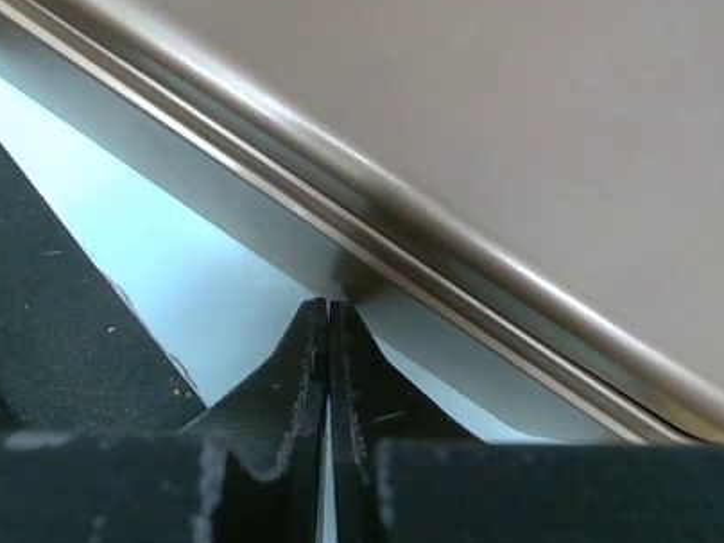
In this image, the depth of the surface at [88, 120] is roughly 14 centimeters.
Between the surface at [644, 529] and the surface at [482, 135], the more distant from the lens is the surface at [482, 135].
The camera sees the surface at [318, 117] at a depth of 10 centimeters.
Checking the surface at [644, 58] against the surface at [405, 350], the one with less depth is the surface at [644, 58].
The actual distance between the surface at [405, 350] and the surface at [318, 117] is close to 7 centimeters.
